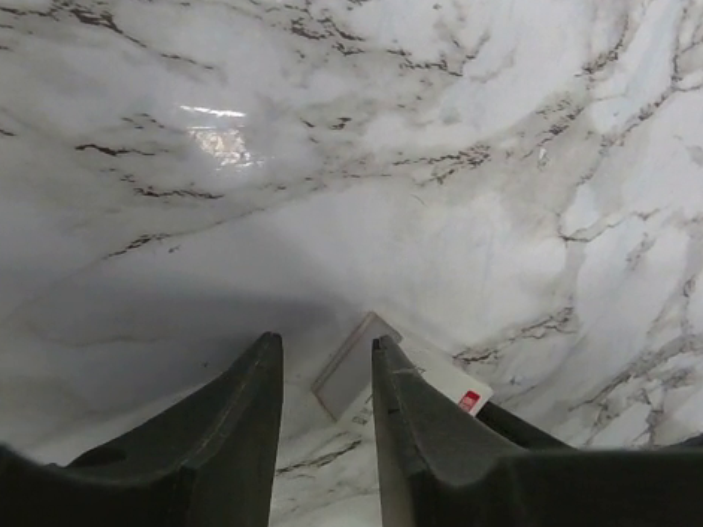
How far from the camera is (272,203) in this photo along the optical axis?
13.2 centimetres

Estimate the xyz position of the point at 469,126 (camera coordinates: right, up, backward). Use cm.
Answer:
(3.0, 3.5, -15.1)

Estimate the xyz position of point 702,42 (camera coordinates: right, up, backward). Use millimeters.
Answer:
(112, 71, -186)

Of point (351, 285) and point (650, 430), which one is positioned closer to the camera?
point (351, 285)

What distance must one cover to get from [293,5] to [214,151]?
0.032 m

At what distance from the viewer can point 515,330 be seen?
0.211m

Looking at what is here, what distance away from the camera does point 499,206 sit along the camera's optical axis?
17.2 centimetres

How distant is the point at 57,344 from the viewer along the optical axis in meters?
0.120

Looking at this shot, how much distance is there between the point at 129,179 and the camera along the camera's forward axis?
112mm

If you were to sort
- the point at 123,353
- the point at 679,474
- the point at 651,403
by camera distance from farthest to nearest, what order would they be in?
the point at 651,403
the point at 123,353
the point at 679,474

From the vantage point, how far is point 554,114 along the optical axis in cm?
16.6

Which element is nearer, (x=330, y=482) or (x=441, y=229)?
(x=441, y=229)

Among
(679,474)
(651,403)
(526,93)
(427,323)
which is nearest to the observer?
(679,474)

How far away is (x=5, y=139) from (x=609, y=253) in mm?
197

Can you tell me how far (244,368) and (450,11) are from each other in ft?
0.296

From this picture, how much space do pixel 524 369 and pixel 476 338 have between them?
0.040 metres

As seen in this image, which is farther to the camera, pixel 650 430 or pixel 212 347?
pixel 650 430

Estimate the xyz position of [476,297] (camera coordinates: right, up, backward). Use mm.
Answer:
(40, -11, -188)

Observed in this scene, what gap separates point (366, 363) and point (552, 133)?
0.281 ft

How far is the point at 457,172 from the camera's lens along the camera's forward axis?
0.515ft

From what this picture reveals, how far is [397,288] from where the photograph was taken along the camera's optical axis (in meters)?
0.167

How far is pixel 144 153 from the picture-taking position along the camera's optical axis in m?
0.111

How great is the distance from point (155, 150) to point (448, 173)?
7.7 centimetres
